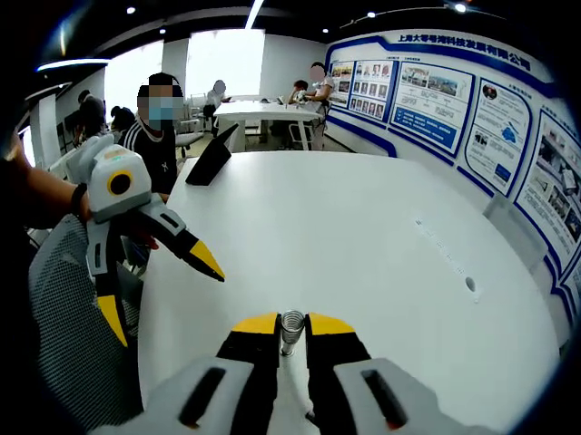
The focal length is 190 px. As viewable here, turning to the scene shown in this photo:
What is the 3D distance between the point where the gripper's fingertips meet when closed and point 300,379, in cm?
11.6

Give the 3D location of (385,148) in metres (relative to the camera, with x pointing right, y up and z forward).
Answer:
(1.348, 1.114, 2.448)

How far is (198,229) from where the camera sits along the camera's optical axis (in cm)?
32.4

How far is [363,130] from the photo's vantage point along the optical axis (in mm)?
2793

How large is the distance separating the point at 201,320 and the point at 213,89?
3.999m

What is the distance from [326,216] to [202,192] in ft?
0.965

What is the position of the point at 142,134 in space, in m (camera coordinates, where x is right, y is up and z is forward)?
(-0.604, 0.356, 0.525)

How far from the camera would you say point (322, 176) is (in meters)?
0.547

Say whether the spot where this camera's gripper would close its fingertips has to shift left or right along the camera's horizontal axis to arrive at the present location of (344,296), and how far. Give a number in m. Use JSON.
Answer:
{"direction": "right", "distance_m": 0.068}

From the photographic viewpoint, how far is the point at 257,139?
131.23 inches

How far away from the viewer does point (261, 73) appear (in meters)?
3.056

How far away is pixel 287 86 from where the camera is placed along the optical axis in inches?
132.24

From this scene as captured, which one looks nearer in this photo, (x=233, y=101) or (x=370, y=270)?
(x=370, y=270)

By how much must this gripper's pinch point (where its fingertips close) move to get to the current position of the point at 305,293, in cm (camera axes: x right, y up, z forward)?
(1.2, -3.5, 12.8)

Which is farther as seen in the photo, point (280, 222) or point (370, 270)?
point (280, 222)

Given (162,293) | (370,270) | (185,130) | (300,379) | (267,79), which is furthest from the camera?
(267,79)

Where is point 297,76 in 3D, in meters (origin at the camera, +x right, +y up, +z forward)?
(0.070, 3.182, 3.253)

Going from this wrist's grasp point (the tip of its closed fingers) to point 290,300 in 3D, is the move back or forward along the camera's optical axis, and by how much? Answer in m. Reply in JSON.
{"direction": "forward", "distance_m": 0.116}

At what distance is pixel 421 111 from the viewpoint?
1.653 metres

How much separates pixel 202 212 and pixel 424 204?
0.624 m

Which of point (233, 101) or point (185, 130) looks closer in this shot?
point (185, 130)

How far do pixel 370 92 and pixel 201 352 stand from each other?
3.414m

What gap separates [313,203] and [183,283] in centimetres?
30.9

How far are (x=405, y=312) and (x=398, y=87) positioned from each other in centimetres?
286.8

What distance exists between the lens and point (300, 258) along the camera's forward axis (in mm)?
301

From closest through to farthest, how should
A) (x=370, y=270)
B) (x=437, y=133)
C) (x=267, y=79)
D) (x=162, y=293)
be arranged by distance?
1. (x=162, y=293)
2. (x=370, y=270)
3. (x=437, y=133)
4. (x=267, y=79)

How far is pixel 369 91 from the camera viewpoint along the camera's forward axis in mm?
2371
